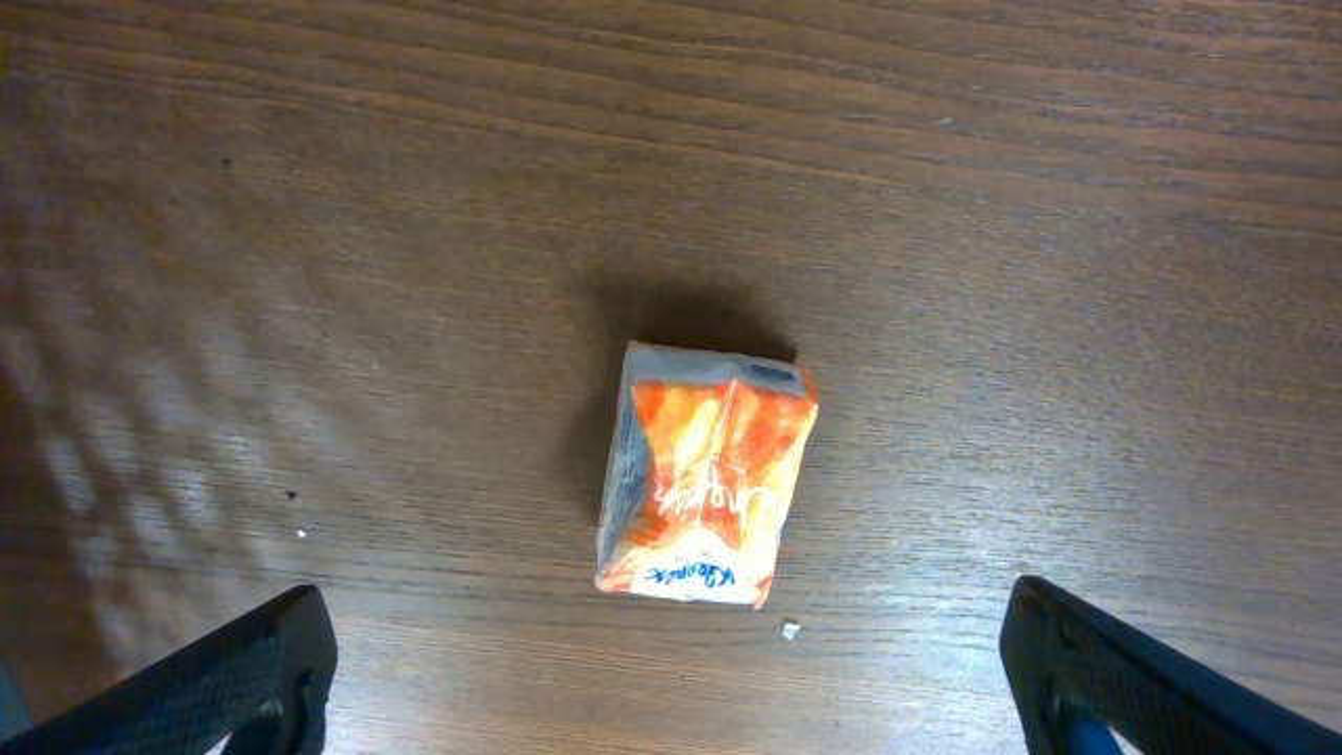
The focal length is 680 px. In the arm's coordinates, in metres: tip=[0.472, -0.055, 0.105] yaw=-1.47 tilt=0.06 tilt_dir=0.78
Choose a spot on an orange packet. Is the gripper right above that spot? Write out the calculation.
Orange packet: at (716, 418)
Going straight down, the gripper lands at: (682, 375)
Gap right in the picture ≈ 0.009 m
Gap up in the picture ≈ -0.011 m
Picture right, in the arm's axes = (cos(yaw), sin(yaw)) = (cos(-1.47), sin(-1.47)) = (0.101, -0.995)
Picture up, in the arm's axes = (-sin(yaw), cos(yaw)) = (0.995, 0.101)
Move = gap right × picture right + gap up × picture up = 0.009 × (0.101, -0.995) + (-0.011) × (0.995, 0.101) = (-0.010, -0.010) m
Goal = tip + move = (0.472, -0.055) + (-0.010, -0.010) = (0.462, -0.065) m
Distance to move = √((-0.010)² + (-0.010)²) = 0.014 m
Lined up (within 0.02 m)? 0.014 < 0.02, so yes
